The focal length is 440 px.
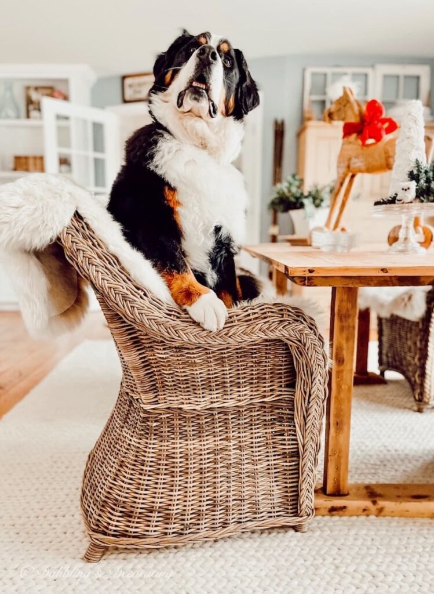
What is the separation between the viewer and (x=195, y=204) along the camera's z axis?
0.99 meters

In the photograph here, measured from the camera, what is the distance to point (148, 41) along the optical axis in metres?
3.62

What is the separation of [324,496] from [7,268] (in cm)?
93

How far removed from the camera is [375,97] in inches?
159

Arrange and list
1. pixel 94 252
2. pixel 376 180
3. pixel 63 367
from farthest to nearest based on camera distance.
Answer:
pixel 376 180
pixel 63 367
pixel 94 252

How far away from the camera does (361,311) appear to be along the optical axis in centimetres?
203

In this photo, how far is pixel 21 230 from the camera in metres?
0.83

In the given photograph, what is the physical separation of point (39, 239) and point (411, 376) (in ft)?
5.26

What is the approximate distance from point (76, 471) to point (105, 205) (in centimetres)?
83

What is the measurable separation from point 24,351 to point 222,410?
2.05 metres

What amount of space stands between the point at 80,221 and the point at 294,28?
131 inches

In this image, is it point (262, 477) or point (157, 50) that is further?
point (157, 50)

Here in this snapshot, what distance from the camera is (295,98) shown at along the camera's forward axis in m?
4.10

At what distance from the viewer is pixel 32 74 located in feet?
13.3

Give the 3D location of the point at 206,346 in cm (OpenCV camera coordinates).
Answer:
(-2, 10, 95)

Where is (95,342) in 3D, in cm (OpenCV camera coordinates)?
(-78, 29, 285)

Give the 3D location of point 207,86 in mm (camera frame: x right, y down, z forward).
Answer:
(-23, -495, 1042)

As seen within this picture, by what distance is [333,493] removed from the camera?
3.76ft

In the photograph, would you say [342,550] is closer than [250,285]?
Yes

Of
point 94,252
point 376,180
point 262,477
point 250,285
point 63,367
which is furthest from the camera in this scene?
point 376,180

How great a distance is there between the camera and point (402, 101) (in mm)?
3971

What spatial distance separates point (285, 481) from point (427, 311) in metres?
1.01

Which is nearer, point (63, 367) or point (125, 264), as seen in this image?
point (125, 264)
